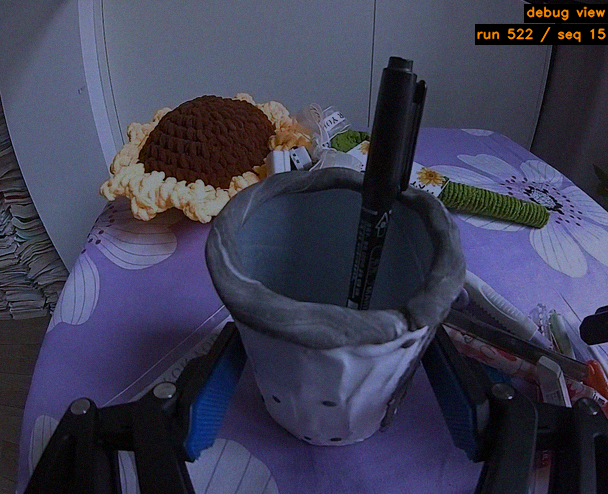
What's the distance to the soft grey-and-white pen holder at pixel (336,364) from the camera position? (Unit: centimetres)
about 6.7 cm
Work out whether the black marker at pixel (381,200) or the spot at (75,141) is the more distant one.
the spot at (75,141)
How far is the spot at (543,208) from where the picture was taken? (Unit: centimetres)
about 23.3 cm
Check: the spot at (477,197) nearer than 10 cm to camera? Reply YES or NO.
NO
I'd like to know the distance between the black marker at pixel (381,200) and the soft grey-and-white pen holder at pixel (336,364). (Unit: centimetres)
about 4.3 cm
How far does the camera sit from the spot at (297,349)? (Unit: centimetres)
about 6.6 cm
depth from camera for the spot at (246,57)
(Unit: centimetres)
about 50.8 cm
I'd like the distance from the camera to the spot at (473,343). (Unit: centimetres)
about 14.3 cm
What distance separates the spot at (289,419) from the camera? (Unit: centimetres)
about 10.6 cm
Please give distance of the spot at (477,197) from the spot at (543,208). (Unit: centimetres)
about 7.4 cm
